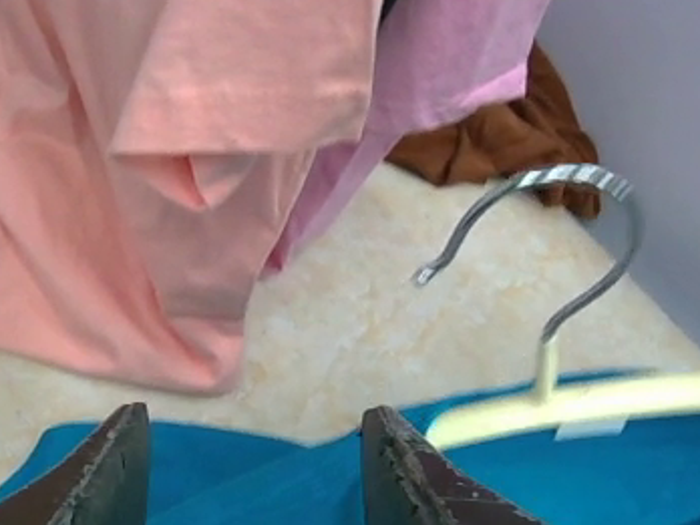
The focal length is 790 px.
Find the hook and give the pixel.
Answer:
(560, 176)

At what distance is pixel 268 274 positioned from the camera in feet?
2.103

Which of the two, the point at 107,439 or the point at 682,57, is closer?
the point at 107,439

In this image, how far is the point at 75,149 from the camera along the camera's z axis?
1.799 ft

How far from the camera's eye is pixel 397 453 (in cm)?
11.7

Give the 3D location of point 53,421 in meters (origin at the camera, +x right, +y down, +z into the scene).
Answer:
(-0.197, 0.105, 0.497)

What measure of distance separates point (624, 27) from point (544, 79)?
0.305 feet

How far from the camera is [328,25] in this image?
32.5 cm

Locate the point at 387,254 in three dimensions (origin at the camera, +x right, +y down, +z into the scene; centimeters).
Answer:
(3.2, -0.6, 72.2)

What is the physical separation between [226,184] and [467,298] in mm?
388

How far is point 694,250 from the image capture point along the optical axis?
0.845 m

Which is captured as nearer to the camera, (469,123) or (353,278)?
(353,278)

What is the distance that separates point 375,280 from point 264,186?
261 millimetres

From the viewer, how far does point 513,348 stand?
70.2 cm

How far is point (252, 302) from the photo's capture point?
0.627 metres

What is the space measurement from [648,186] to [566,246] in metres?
0.117

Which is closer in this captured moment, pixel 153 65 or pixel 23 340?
pixel 153 65

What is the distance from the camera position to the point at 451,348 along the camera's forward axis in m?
0.674

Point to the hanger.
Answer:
(646, 399)
